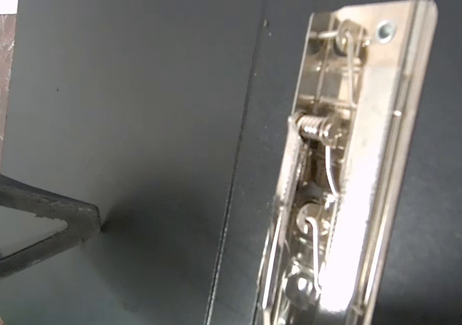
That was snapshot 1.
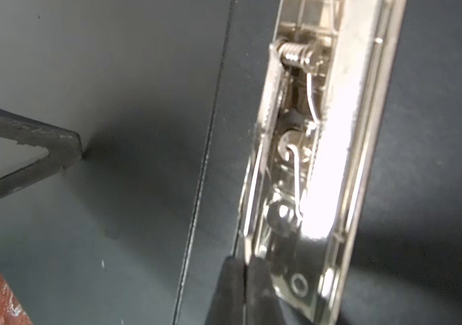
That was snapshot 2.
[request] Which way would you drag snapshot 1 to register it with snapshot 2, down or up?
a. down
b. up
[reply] b
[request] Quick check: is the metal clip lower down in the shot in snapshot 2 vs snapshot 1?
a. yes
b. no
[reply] b
